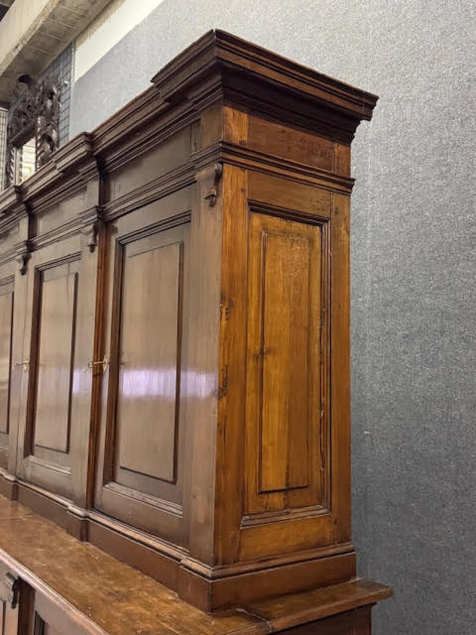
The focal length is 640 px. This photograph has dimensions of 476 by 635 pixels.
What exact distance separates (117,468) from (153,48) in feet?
9.73

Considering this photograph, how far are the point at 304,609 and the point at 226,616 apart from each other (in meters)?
0.20

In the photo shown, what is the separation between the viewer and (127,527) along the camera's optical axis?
2051 millimetres

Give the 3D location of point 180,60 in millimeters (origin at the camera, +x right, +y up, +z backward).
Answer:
(-156, 702, -1755)

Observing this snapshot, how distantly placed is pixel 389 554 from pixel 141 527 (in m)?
0.99

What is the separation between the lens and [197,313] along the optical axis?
5.81ft

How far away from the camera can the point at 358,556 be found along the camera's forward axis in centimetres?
253

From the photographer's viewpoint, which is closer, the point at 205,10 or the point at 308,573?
the point at 308,573

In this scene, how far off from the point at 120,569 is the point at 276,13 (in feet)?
8.53

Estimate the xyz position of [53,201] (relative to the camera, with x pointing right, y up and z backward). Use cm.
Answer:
(-81, 51, -282)

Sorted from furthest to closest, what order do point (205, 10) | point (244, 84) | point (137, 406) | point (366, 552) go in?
point (205, 10)
point (366, 552)
point (137, 406)
point (244, 84)

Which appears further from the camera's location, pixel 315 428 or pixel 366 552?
pixel 366 552

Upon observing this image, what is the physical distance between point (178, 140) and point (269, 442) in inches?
37.3

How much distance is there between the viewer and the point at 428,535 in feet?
7.44

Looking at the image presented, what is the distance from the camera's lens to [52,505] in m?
2.57

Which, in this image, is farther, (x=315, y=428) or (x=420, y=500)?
(x=420, y=500)

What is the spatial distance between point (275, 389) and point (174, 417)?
0.33m

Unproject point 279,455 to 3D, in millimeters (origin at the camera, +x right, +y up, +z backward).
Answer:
(113, -379, -1765)

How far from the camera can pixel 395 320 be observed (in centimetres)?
245

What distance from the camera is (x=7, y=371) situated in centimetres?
324

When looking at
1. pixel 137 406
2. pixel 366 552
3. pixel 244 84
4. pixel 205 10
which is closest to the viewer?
pixel 244 84

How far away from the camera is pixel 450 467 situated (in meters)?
2.22

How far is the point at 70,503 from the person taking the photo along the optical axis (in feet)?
7.96
